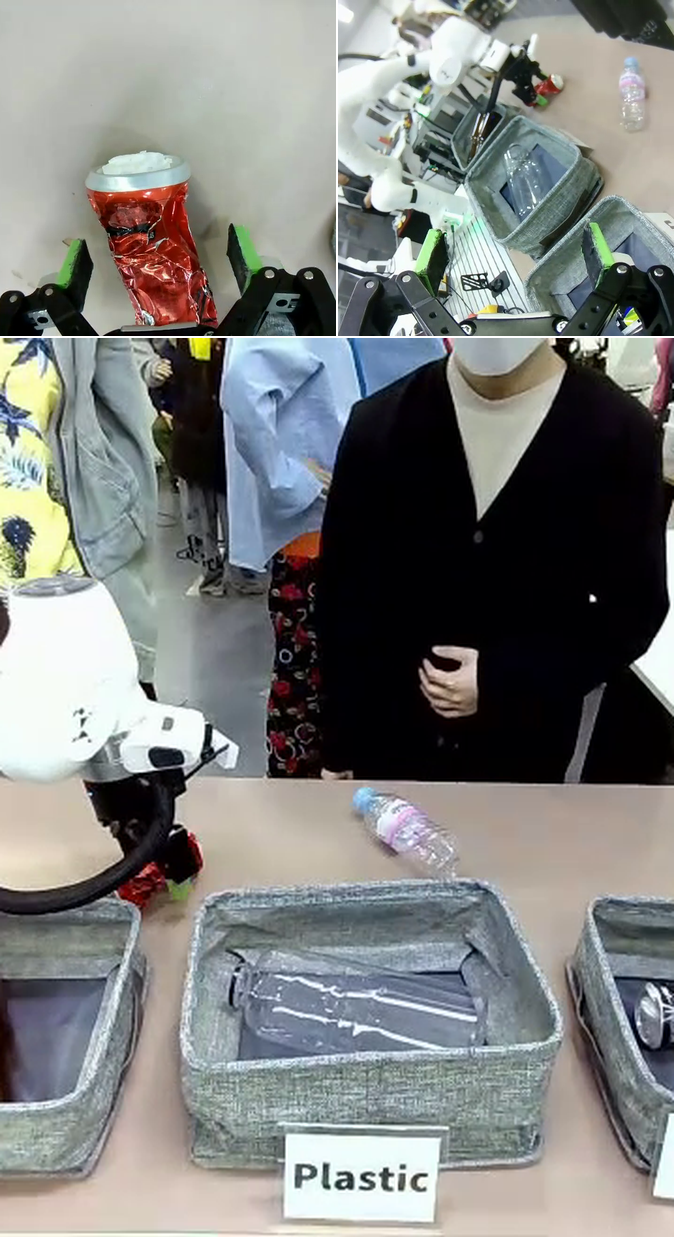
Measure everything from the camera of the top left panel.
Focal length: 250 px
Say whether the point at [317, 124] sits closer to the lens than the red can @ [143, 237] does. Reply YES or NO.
NO

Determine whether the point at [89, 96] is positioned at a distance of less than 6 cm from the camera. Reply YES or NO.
NO

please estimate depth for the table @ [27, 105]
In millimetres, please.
130 mm

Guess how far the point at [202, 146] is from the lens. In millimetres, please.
145 mm

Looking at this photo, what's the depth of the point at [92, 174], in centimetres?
11.5 cm

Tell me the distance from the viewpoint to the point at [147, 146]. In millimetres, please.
142 mm

